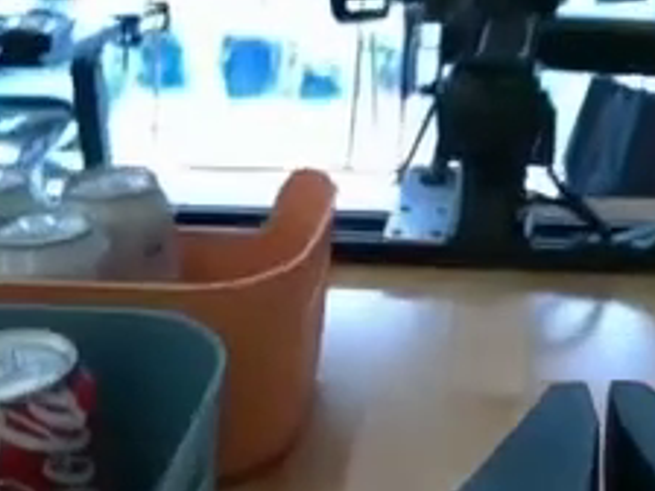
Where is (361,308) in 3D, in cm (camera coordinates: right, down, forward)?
(2.7, 4.7, 71.0)

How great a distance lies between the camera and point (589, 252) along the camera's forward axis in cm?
75.5

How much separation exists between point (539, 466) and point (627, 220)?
2.553ft

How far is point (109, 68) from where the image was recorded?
89.37 inches

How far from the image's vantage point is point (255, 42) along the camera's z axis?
3.41m

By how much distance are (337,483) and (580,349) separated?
8.66 inches

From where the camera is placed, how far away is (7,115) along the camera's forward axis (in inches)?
93.63

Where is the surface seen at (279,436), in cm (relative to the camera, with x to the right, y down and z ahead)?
(-2.4, 10.3, 51.5)

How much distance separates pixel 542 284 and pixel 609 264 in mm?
65

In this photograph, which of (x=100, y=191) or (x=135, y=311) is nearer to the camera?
(x=135, y=311)

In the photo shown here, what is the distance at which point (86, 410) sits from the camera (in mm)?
371

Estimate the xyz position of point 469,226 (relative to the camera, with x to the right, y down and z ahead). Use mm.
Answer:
(114, -15, 748)

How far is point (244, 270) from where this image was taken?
2.011 ft

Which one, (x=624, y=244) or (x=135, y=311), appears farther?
(x=624, y=244)

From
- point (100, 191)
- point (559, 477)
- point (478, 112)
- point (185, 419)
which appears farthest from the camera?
point (478, 112)

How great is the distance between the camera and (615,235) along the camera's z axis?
75.4 cm

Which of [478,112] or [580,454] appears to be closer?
[580,454]

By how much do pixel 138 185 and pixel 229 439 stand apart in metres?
0.16

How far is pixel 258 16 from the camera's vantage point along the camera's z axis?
11.092 feet

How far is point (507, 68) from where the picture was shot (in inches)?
26.42

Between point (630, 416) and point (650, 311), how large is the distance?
63.6 cm

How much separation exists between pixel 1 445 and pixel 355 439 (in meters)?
0.24

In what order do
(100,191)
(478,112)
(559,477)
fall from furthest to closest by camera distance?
(478,112) → (100,191) → (559,477)
